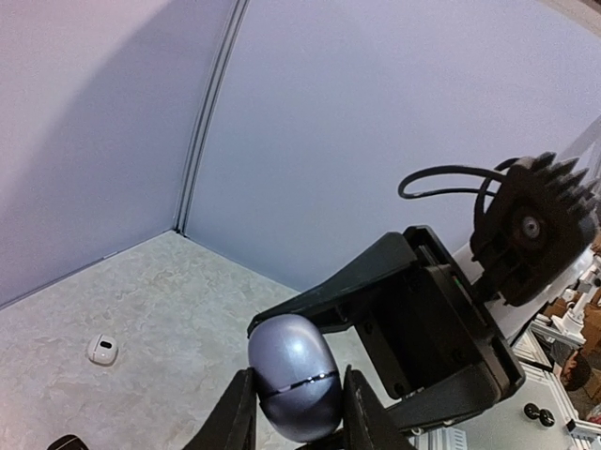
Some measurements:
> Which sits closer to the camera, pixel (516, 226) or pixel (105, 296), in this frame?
Pixel (516, 226).
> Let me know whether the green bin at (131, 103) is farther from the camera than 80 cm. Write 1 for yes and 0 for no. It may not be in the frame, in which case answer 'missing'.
missing
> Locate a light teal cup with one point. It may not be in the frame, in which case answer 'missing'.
missing
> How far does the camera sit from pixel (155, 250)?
74.8 cm.
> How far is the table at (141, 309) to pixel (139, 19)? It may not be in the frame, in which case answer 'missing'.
55.9 cm.
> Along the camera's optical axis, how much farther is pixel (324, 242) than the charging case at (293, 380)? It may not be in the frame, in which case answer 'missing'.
73.4 cm.
